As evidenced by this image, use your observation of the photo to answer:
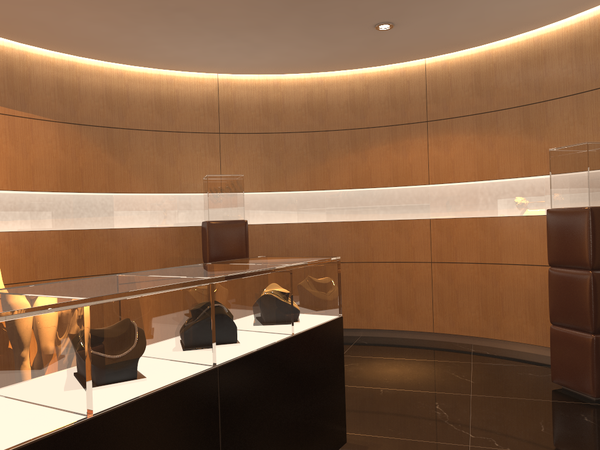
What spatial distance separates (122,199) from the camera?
598 centimetres

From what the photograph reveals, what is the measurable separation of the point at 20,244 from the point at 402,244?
419 cm

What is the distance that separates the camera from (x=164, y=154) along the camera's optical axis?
6.24 meters

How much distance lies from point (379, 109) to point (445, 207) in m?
1.44

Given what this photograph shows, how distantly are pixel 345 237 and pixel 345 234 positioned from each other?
0.12 ft

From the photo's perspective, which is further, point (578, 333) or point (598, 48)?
point (598, 48)

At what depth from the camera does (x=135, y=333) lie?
5.90 ft

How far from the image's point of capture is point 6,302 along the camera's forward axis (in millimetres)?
1605

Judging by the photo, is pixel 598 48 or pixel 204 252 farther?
pixel 204 252

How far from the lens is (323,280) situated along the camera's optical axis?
10.0 ft

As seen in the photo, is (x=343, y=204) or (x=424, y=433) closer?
(x=424, y=433)

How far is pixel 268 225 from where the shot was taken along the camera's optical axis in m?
6.58

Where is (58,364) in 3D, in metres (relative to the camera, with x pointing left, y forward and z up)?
(0.71, 1.54, -0.41)

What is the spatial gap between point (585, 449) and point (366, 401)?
1563 mm

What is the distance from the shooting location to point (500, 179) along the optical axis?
5625 mm

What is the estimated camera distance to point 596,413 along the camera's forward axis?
375 cm

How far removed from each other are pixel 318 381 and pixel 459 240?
3527 mm

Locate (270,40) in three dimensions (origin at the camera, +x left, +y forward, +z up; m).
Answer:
(0.30, 5.29, 1.88)

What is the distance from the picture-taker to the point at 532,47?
5.33 meters

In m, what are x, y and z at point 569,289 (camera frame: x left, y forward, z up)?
(-2.15, 4.15, -0.51)

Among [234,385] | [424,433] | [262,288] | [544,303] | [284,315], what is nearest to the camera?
[234,385]

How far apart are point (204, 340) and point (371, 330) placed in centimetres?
465

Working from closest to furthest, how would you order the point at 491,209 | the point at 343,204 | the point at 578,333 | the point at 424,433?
1. the point at 424,433
2. the point at 578,333
3. the point at 491,209
4. the point at 343,204
